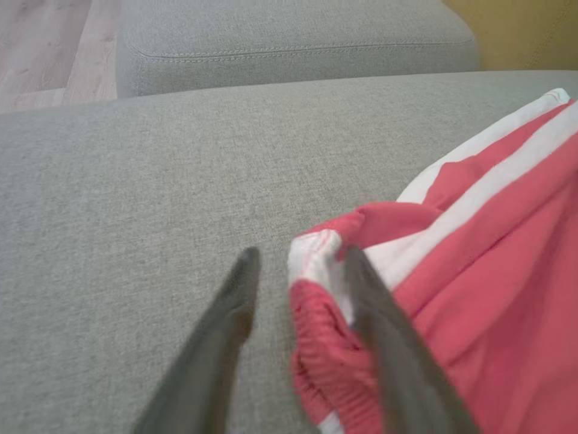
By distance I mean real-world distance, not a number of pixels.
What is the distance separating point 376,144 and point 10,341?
7.94 inches

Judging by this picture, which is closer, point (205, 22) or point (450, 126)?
point (450, 126)

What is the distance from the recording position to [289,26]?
383 mm

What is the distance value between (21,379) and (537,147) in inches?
10.06

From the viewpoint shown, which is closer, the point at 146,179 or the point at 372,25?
the point at 146,179

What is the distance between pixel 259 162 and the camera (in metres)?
0.173

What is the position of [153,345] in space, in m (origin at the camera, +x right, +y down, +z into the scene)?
(-0.050, 0.047, 0.108)

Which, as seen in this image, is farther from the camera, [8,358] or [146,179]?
[146,179]

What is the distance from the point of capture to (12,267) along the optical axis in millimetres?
128

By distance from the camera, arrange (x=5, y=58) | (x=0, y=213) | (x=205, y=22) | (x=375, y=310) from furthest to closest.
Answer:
(x=5, y=58)
(x=205, y=22)
(x=0, y=213)
(x=375, y=310)

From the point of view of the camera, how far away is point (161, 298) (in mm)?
119

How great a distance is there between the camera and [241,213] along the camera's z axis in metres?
0.147

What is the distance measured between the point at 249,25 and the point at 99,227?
1.113 feet

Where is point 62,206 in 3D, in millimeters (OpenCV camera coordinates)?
(-114, -5, 151)

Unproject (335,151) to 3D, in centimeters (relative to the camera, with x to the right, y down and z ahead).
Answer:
(2.8, -4.0, 18.1)

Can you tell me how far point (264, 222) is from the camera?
5.66 inches

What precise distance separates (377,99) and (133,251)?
20.0cm

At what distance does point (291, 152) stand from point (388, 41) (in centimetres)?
33.5

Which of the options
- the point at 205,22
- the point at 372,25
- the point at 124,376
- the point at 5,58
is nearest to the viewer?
the point at 124,376

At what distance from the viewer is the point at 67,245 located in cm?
13.5

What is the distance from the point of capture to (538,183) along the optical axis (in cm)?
13.3

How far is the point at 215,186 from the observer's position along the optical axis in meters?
0.160

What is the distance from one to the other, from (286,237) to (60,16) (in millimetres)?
1678
